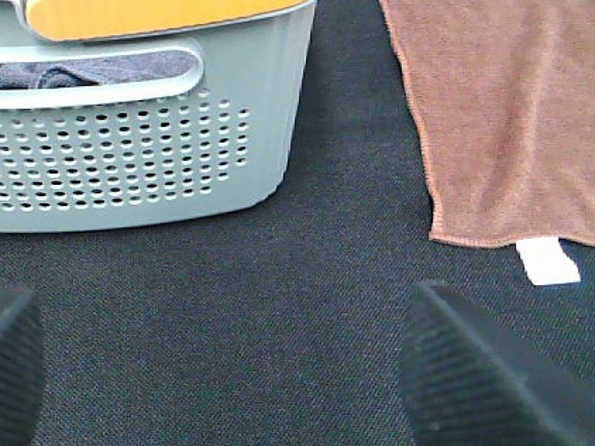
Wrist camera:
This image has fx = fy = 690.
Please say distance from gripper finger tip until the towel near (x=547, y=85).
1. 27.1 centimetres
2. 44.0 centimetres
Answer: 2
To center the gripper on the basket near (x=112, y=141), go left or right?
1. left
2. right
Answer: 1
